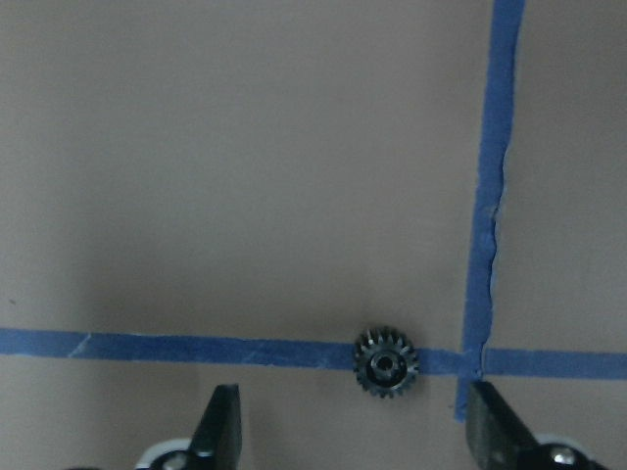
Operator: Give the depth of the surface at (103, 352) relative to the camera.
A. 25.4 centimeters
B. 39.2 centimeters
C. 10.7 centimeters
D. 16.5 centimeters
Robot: D
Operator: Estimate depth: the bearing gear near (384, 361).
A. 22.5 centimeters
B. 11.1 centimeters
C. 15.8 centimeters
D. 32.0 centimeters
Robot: C
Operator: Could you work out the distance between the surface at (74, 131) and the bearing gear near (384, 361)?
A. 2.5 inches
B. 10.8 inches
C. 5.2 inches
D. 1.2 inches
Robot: C
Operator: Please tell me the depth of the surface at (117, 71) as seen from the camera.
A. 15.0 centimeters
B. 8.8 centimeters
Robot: A
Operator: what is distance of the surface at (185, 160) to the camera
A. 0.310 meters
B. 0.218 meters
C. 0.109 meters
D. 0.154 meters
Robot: D
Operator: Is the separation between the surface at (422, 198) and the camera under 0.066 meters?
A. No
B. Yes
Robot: A
